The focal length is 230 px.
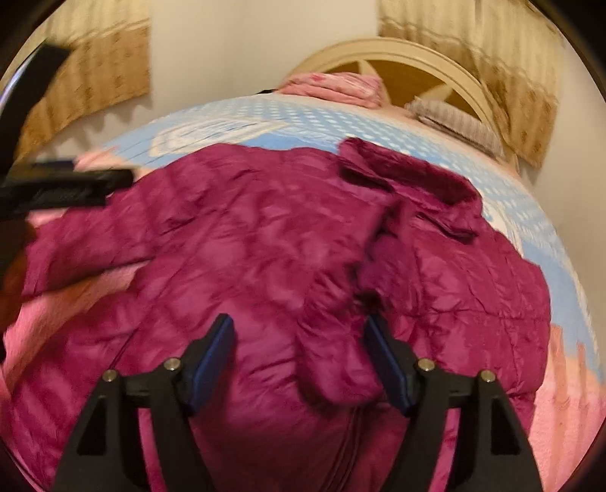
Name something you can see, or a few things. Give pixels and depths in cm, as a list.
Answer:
- jacket (235, 257): 16.5 cm

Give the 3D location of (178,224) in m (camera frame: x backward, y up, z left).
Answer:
(-0.217, 0.035, 0.122)

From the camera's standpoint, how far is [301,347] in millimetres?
120

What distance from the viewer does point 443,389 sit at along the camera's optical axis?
0.188 ft

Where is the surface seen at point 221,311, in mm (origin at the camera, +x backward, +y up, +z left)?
(-137, -33, 47)

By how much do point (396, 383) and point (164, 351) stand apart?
12.5 centimetres

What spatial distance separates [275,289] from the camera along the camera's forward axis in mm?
157

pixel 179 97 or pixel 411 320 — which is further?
pixel 179 97

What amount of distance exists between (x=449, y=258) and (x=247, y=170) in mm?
233

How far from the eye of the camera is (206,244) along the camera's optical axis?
16.7cm

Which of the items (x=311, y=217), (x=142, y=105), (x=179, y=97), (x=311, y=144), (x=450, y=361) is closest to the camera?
(x=450, y=361)

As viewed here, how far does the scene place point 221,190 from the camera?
0.224m

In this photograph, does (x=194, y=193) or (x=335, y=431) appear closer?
(x=335, y=431)

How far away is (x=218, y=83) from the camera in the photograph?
1525 millimetres

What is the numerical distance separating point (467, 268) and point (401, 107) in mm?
1560

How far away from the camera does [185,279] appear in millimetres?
148

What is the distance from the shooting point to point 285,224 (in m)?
0.196

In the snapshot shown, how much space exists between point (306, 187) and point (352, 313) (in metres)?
0.160
